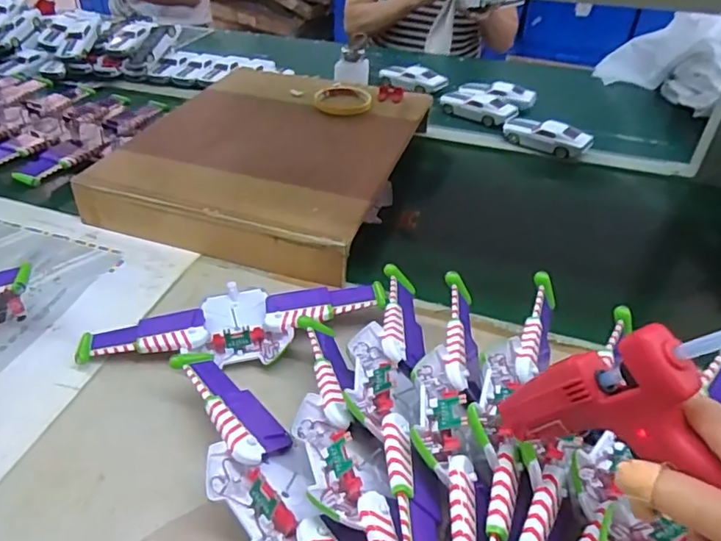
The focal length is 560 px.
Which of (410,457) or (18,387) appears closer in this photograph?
(410,457)

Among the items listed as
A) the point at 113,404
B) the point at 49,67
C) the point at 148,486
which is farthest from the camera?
the point at 49,67

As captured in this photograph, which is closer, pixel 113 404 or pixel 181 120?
pixel 113 404

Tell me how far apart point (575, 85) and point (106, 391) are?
43.50 inches

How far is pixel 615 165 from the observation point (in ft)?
2.932

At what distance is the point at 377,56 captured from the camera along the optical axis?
1.299 meters

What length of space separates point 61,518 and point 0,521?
0.145ft

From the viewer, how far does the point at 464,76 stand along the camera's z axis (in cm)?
128.2

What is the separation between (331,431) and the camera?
41.7 cm

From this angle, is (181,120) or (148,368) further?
(181,120)

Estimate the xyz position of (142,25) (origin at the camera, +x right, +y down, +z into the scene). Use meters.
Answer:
(-0.466, -0.523, 1.162)

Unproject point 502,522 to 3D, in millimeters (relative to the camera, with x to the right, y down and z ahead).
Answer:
(87, 156, 357)

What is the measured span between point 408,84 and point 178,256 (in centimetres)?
62.9

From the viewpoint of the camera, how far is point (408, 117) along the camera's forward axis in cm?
84.9

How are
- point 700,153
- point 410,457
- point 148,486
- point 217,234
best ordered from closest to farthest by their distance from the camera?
1. point 410,457
2. point 148,486
3. point 217,234
4. point 700,153

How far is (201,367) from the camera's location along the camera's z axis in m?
0.466

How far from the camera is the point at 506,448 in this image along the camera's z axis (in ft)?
1.270

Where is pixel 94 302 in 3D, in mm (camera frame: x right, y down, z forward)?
(-287, 34, 584)

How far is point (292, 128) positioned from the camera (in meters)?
0.802

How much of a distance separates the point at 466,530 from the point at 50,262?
538mm

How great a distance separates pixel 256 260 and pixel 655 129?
32.30 inches

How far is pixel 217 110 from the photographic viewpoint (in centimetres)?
87.2

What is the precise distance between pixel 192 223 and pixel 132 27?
0.748 meters
